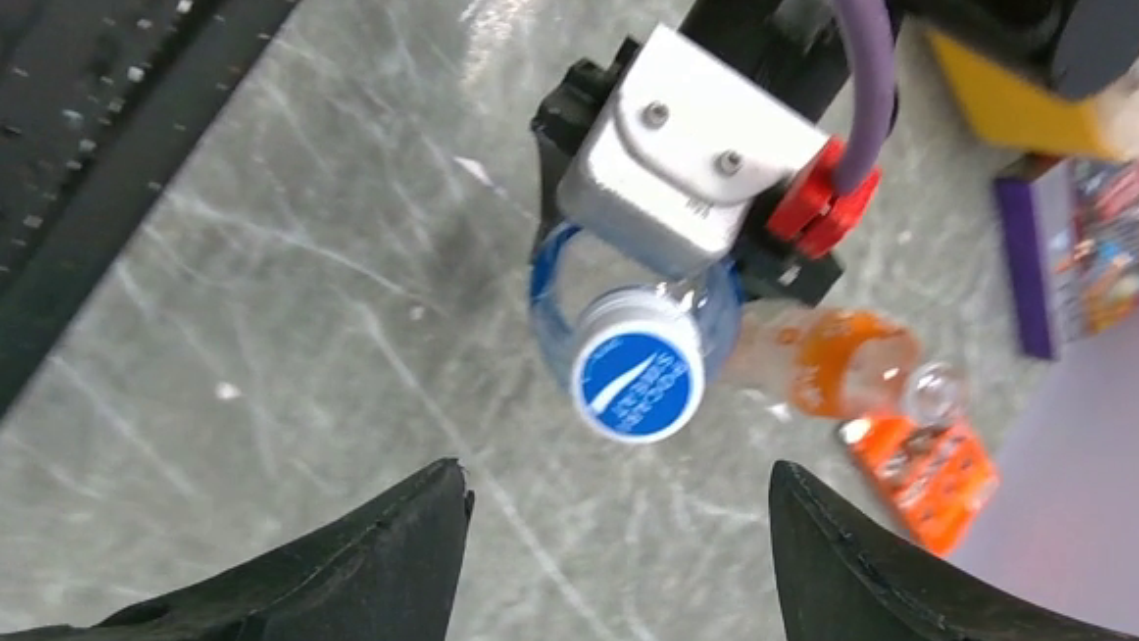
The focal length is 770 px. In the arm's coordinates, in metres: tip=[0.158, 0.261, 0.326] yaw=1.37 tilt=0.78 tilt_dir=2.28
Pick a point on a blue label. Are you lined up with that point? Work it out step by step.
Blue label: pixel (634, 379)
Going straight down, the gripper lands at: (329, 277)
Gap right in the picture ≈ 0.017 m
Gap up in the picture ≈ 0.013 m (as if seen from straight overhead; perspective puts the point's pixel below the landing spot)
Picture right, in the arm's axes = (cos(yaw), sin(yaw)) = (cos(1.37), sin(1.37)) = (0.199, 0.980)
Picture up, in the arm's axes = (-sin(yaw), cos(yaw)) = (-0.980, 0.199)
Move = gap right × picture right + gap up × picture up = 0.017 × (0.199, 0.980) + 0.013 × (-0.980, 0.199) = (-0.009, 0.019) m
Target = tip + move = (0.158, 0.261) + (-0.009, 0.019) = (0.149, 0.280) m
Length of the move = √((-0.009)² + 0.019²) = 0.021 m
Lined up (within 0.02 m)? 0.021 ≥ 0.02, so no
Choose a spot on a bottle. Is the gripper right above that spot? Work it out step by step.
Bottle: pixel (838, 363)
Going straight down, the gripper lands at: (329, 277)
Gap right in the picture ≈ 0.203 m
Gap up in the picture ≈ -0.037 m
Picture right, in the arm's axes = (cos(yaw), sin(yaw)) = (cos(1.37), sin(1.37)) = (0.199, 0.980)
Picture up, in the arm's axes = (-sin(yaw), cos(yaw)) = (-0.980, 0.199)
Move = gap right × picture right + gap up × picture up = 0.203 × (0.199, 0.980) + (-0.037) × (-0.980, 0.199) = (0.077, 0.192) m
Target = tip + move = (0.158, 0.261) + (0.077, 0.192) = (0.235, 0.453) m
Length of the move = √(0.077² + 0.192²) = 0.207 m
Lined up (within 0.02 m)? 0.207 ≥ 0.02, so no
